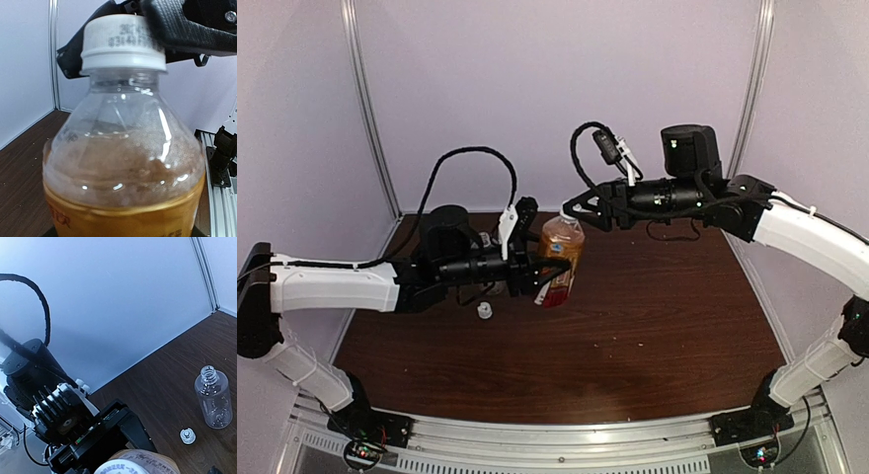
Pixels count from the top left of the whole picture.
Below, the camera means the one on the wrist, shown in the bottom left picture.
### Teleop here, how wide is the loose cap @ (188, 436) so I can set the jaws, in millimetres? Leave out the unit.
35

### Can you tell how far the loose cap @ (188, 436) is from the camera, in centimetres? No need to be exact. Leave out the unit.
45

